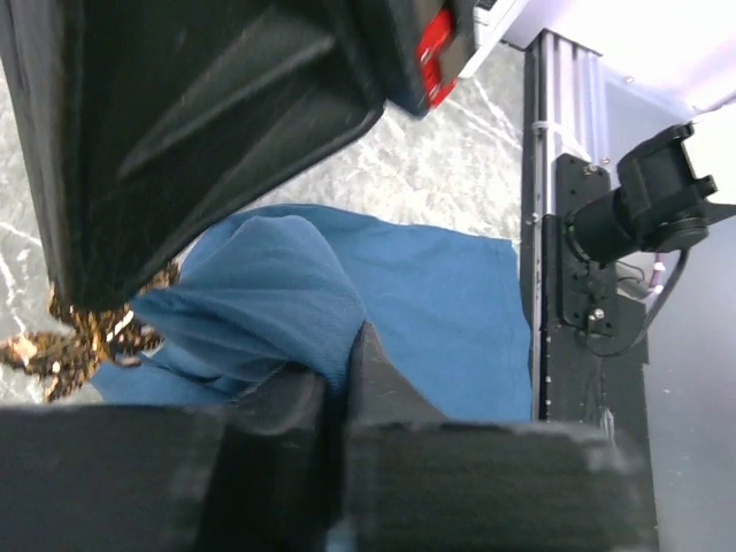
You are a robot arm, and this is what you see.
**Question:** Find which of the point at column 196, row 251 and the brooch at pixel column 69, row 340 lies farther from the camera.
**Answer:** The point at column 196, row 251.

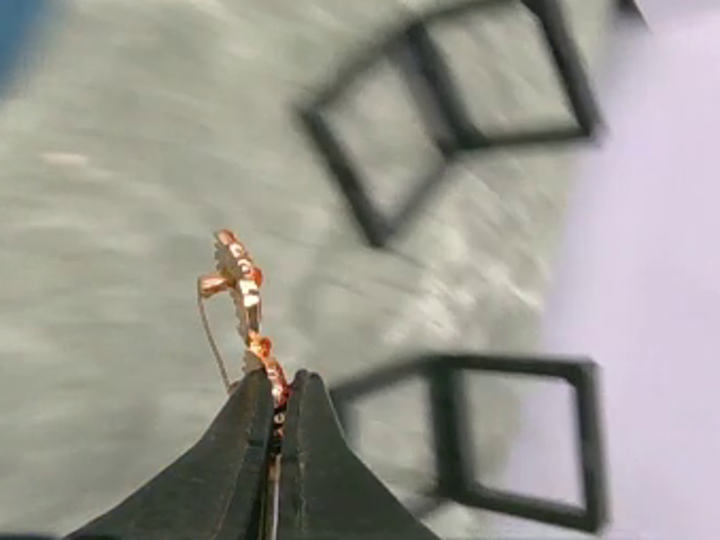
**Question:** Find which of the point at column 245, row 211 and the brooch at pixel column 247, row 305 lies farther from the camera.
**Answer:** The point at column 245, row 211.

